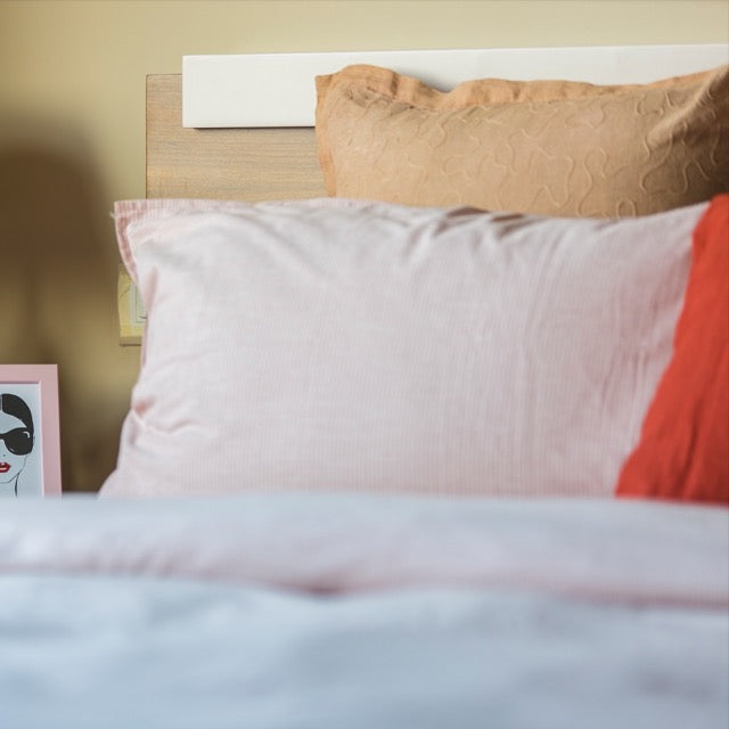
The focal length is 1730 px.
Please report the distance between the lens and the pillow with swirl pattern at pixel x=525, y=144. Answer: 187cm or so.
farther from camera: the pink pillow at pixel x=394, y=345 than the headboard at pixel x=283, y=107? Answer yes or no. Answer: No
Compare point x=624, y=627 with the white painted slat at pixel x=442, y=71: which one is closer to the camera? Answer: Point x=624, y=627 is closer to the camera.
